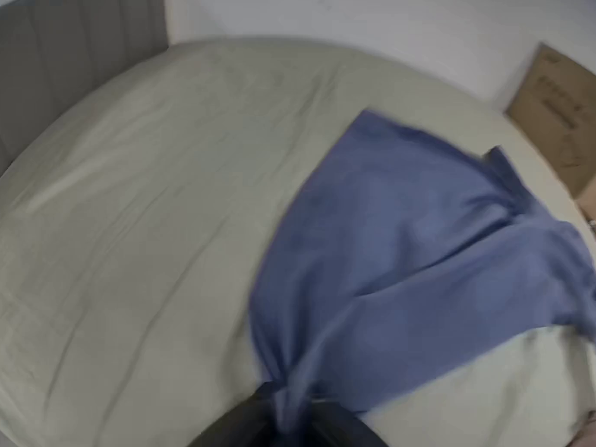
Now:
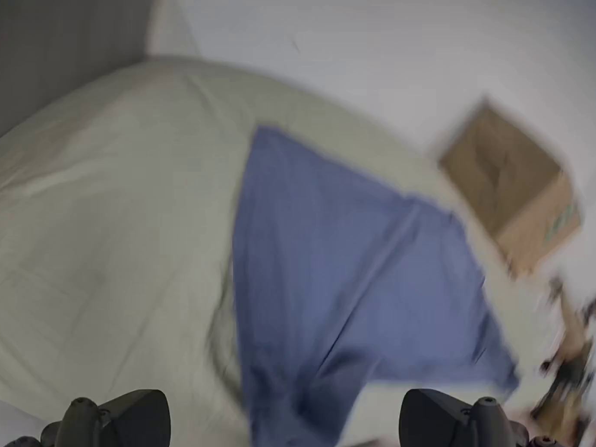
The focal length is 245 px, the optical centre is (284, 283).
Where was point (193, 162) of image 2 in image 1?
[214, 132]
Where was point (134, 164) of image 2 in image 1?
[143, 149]
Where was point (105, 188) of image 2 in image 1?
[108, 183]
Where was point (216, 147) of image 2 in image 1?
[244, 112]
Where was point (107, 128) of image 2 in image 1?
[118, 120]
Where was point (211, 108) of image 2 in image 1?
[238, 76]
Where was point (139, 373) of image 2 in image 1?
[136, 421]
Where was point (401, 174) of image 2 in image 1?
[475, 126]
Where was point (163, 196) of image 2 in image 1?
[173, 178]
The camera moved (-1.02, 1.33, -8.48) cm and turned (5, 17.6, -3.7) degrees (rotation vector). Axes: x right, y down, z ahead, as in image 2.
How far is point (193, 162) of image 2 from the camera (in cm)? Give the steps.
In image 1: (214, 132)
Lens distortion: too large to triangulate
Depth ≈ 29.4 cm
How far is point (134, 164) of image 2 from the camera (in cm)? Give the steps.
In image 1: (143, 149)
Lens distortion: too large to triangulate
Depth ≈ 25.6 cm
